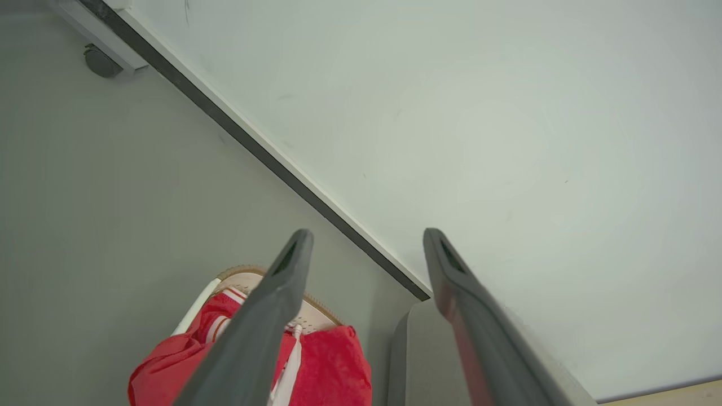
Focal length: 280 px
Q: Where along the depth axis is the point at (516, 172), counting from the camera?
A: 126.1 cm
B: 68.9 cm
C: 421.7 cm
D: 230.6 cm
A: B
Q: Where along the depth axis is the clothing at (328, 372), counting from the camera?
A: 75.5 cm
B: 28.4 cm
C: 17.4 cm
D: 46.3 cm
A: D
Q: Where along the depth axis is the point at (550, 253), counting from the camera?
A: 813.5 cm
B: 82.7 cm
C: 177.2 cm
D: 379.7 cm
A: B
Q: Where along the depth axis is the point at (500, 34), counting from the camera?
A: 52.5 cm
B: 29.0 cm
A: A
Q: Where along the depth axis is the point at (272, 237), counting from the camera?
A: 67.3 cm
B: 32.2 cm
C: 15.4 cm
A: A
